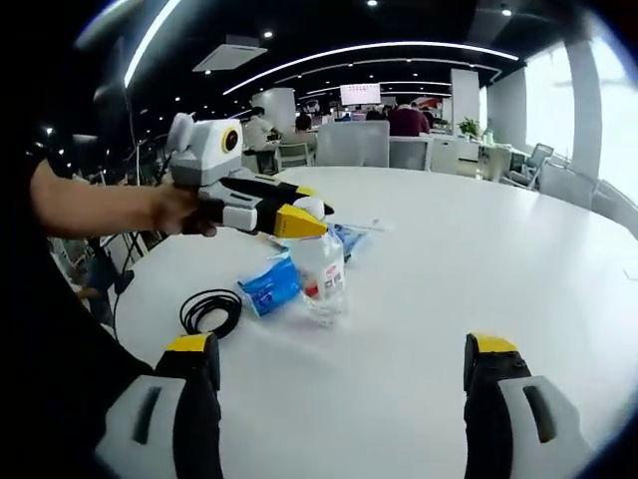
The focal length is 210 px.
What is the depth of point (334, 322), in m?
0.299
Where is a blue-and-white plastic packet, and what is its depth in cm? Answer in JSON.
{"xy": [269, 285], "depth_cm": 33.3}
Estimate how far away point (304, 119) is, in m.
2.613
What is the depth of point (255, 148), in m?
3.304
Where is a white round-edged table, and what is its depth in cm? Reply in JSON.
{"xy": [469, 269], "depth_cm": 35.4}
